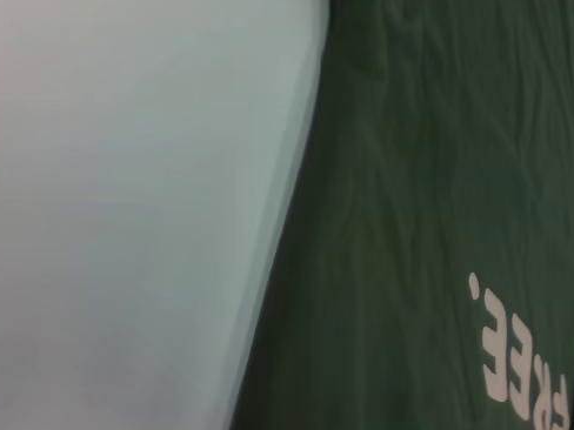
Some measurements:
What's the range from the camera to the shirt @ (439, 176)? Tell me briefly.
Roughly 12.8 inches.
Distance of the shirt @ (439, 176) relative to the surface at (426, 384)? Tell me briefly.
Around 3.7 inches.
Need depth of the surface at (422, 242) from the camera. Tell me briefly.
11.8 inches from the camera.
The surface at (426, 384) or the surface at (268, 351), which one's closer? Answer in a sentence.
The surface at (268, 351) is closer.
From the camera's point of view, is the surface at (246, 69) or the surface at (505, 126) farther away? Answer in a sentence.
The surface at (505, 126), it's more distant.
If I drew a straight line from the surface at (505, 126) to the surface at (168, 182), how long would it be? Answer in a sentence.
It comes to 11.4 inches.
